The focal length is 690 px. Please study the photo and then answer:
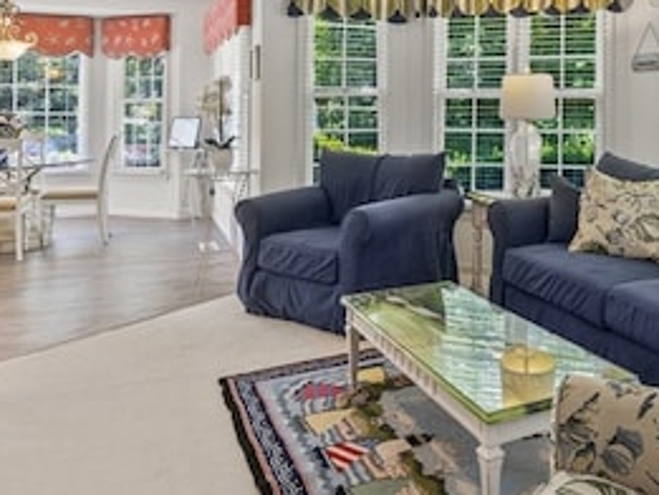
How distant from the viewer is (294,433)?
2.66 metres

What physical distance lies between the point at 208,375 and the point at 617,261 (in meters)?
1.85

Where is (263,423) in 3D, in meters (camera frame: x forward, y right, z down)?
(2.77, -0.20, 0.62)

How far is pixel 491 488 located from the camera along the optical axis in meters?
1.80

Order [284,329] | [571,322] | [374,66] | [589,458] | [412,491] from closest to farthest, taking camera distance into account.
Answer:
[589,458] < [412,491] < [571,322] < [284,329] < [374,66]

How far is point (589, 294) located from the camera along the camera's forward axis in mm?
2733

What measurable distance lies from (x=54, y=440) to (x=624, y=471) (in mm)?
2068

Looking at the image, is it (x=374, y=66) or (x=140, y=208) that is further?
(x=140, y=208)

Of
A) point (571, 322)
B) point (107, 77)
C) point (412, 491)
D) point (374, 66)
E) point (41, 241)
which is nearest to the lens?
point (412, 491)

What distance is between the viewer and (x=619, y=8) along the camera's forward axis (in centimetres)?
400

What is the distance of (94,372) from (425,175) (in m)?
1.91

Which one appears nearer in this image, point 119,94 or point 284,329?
point 284,329

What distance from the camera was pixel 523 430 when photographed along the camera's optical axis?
1.82m

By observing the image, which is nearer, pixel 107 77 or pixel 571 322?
pixel 571 322

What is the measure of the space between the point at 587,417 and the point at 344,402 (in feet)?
5.02

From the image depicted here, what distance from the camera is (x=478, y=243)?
4270 mm

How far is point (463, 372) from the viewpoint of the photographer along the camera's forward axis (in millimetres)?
2072

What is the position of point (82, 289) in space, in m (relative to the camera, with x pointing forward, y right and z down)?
(4.93, -1.50, 0.22)

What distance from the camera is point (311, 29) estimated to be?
4.70m

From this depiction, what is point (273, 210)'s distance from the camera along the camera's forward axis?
4127mm

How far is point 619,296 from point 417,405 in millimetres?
878

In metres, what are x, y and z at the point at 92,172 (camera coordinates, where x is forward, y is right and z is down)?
(7.95, -2.40, -0.85)

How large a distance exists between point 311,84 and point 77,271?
213cm
